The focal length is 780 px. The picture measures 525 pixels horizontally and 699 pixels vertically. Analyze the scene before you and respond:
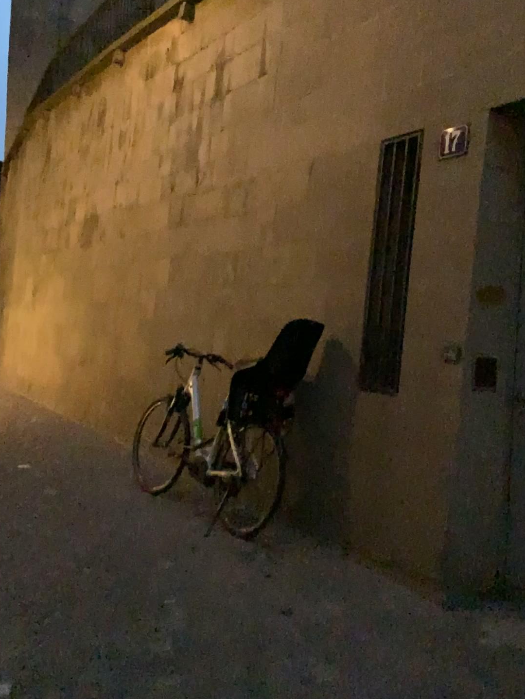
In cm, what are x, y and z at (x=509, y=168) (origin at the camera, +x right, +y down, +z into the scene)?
(119, -87, 371)

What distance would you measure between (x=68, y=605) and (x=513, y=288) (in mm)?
2522

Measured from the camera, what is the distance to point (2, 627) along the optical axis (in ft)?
10.6

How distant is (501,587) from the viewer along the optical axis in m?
3.84

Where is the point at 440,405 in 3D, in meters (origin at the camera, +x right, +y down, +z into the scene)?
(0.87, 0.27, 3.81)

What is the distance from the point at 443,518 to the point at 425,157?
183 centimetres

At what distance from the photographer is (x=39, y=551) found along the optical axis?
13.8 ft

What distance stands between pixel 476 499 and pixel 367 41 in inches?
107

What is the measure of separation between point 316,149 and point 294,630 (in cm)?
295

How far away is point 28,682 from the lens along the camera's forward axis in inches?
110

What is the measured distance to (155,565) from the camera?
404 cm

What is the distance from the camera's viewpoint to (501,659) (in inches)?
123

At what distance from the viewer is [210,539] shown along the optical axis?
448 centimetres

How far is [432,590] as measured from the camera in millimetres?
3790

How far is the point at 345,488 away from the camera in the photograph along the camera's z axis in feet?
14.9

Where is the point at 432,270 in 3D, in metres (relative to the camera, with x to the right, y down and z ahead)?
(0.86, -0.40, 3.93)
